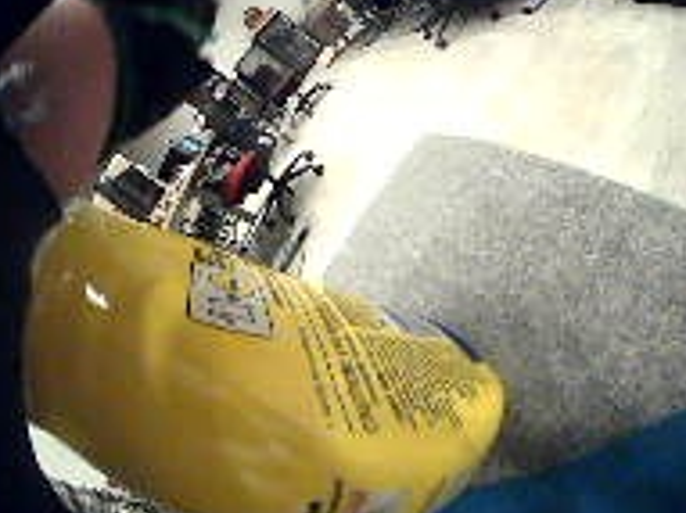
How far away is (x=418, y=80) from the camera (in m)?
1.44

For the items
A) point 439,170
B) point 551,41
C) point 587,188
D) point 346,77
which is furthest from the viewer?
point 346,77

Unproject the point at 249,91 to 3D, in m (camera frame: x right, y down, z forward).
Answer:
(-1.506, -2.375, 3.639)

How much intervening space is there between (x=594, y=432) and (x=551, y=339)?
0.04 m

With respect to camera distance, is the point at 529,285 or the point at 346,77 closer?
the point at 529,285

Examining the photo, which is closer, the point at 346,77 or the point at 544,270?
the point at 544,270

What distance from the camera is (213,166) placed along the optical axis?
8.120 ft

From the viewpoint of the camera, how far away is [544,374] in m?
0.08

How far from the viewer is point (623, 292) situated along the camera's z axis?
6.3 cm

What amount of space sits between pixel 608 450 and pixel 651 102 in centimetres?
99.6

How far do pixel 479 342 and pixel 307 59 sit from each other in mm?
4915

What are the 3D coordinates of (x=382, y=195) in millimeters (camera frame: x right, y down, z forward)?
(28, -46, 199)

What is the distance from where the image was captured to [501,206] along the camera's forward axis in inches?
4.68

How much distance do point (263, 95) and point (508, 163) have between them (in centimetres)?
449.2

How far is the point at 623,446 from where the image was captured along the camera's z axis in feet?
0.14

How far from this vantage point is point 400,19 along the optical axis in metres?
2.37

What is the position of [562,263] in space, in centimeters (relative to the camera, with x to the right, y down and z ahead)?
(8.8, 0.4, 8.6)

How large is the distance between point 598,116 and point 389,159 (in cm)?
97.6

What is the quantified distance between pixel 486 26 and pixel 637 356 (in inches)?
75.71

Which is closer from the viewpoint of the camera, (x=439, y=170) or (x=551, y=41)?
(x=439, y=170)

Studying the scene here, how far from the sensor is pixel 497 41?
3.329ft

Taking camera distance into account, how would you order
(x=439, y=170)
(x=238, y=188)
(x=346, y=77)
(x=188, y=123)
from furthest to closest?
(x=188, y=123) > (x=346, y=77) > (x=238, y=188) > (x=439, y=170)

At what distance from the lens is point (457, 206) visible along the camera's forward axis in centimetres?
14.1
